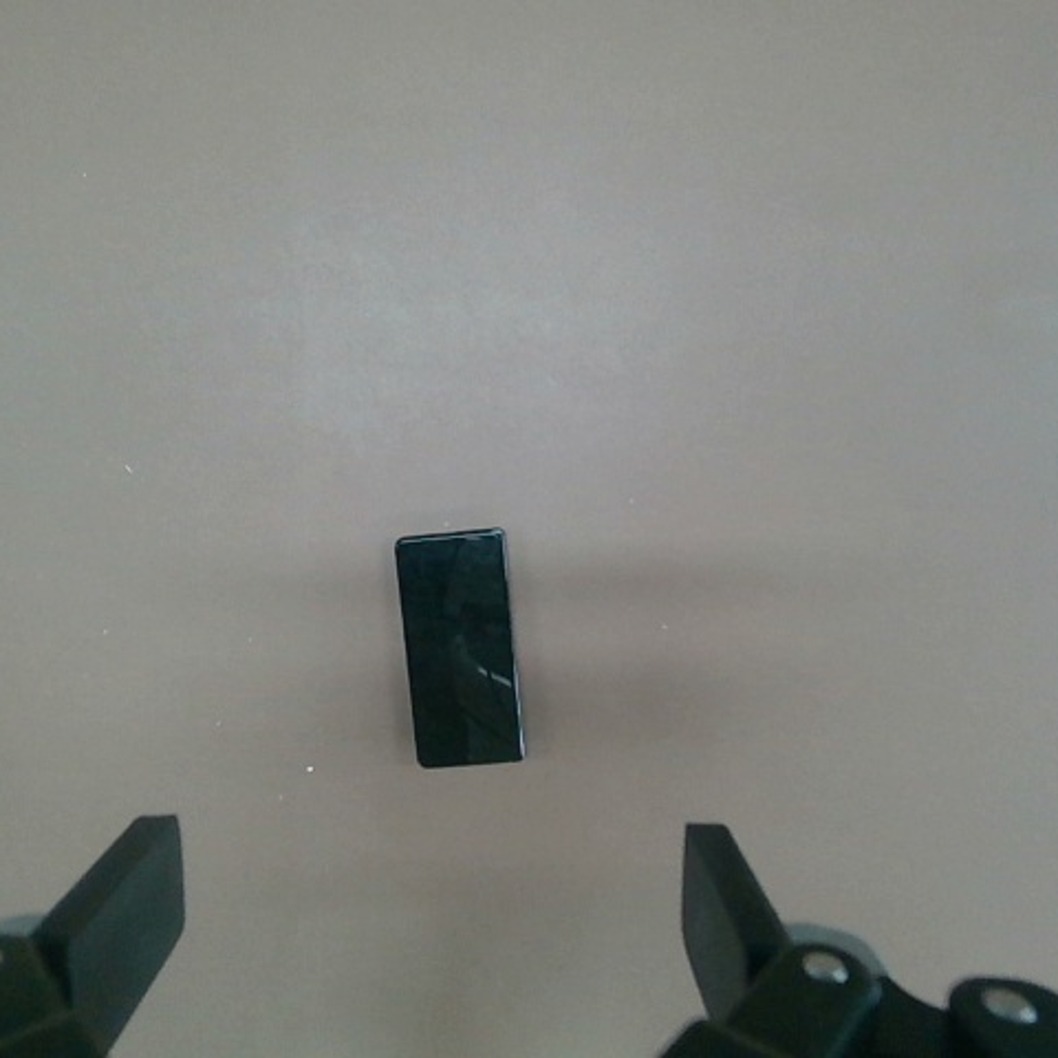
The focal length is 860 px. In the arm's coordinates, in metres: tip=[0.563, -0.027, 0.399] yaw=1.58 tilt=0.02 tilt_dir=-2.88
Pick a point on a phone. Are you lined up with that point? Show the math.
Phone: pixel (455, 596)
Going straight down, the gripper lands at: (478, 566)
Error right in the picture ≈ -0.015 m
Error up in the picture ≈ -0.020 m
Picture right, in the arm's axes = (cos(yaw), sin(yaw)) = (cos(1.58), sin(1.58)) = (-0.009, 1.000)
Picture up, in the arm's axes = (-sin(yaw), cos(yaw)) = (-1.000, -0.009)
Move = error right × picture right + error up × picture up = -0.015 × (-0.009, 1.000) + (-0.020) × (-1.000, -0.009) = (0.020, -0.015) m
New position = tip + move = (0.563, -0.027) + (0.020, -0.015) = (0.583, -0.042) m
Length of the move = √(0.020² + (-0.015)²) = 0.025 m
Lined up (within 0.02 m)? 0.025 ≥ 0.02, so no
